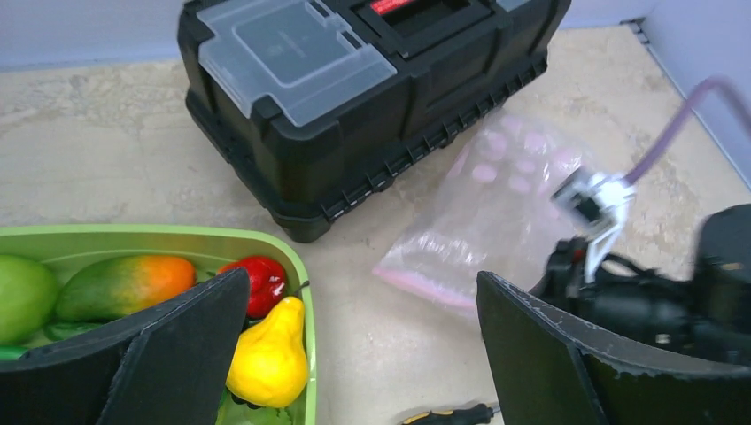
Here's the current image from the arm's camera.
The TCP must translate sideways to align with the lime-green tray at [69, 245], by 29.3 centimeters left.
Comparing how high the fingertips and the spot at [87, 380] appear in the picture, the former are higher.
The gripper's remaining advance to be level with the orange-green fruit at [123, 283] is 10.9 centimeters.
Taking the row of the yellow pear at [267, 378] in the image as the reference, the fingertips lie above it.
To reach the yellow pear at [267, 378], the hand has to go left.
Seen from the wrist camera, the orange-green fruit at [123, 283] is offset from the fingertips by 23.5 centimeters left.
